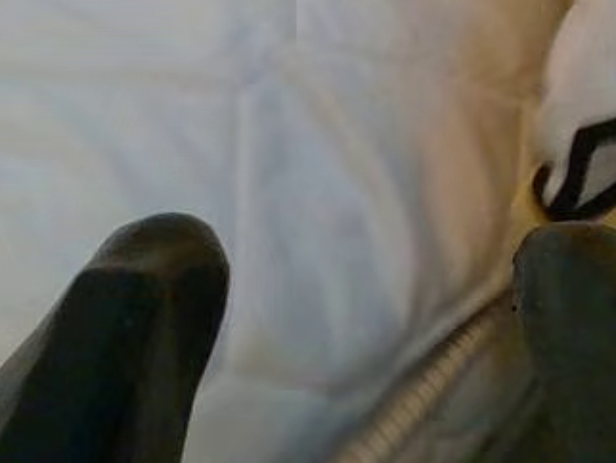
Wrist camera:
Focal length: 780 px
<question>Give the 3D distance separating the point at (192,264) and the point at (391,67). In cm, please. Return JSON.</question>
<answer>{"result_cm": 20.2}</answer>
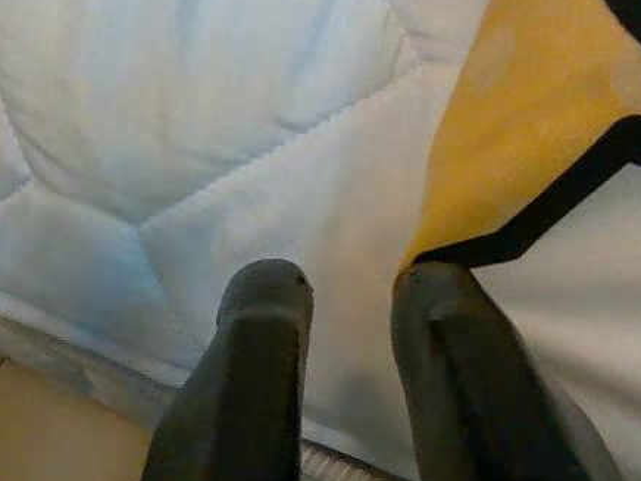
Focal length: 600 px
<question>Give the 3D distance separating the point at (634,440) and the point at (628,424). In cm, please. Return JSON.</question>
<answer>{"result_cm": 0.3}</answer>
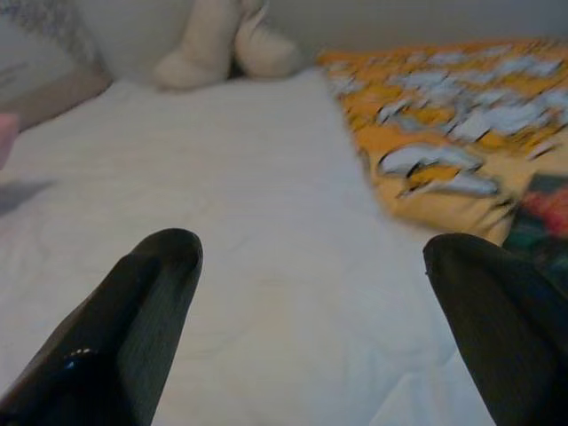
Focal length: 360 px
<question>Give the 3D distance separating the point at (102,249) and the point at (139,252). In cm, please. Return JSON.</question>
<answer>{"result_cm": 39.1}</answer>
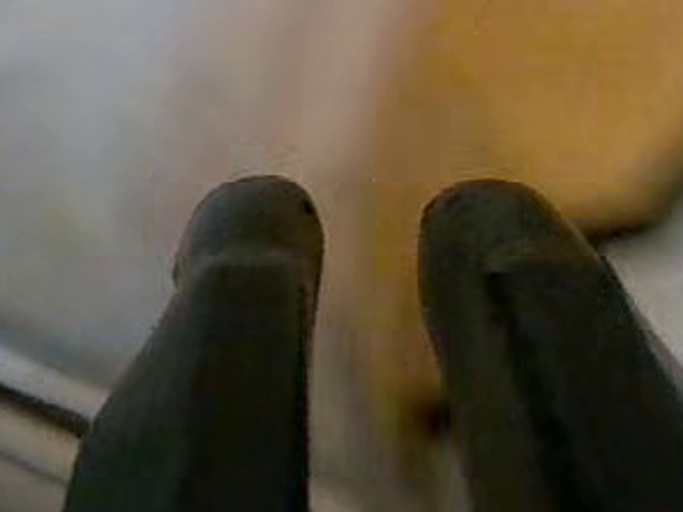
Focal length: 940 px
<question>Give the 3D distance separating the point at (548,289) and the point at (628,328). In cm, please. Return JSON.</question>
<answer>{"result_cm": 0.7}</answer>
